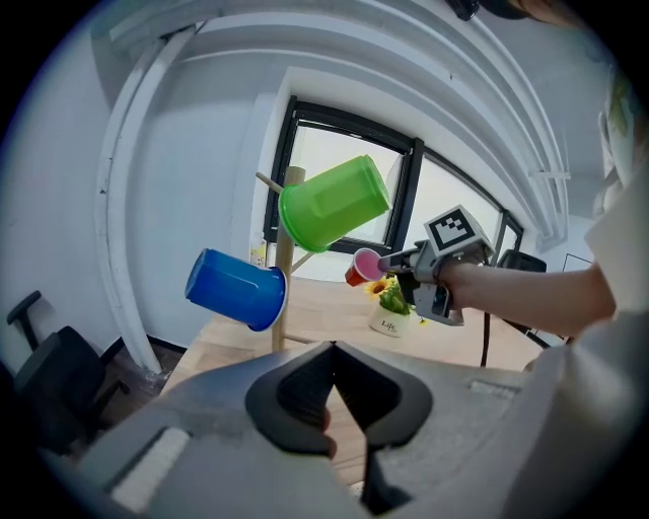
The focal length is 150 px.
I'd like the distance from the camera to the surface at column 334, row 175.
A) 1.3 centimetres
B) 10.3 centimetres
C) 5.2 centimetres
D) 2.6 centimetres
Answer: B) 10.3 centimetres
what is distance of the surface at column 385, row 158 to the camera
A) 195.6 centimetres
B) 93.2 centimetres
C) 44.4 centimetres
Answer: B) 93.2 centimetres
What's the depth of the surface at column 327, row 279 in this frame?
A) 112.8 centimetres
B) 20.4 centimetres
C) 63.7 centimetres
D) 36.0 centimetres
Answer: A) 112.8 centimetres
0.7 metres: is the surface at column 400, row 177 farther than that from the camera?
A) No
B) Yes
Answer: B) Yes
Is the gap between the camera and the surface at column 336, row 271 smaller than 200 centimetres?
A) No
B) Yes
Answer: B) Yes
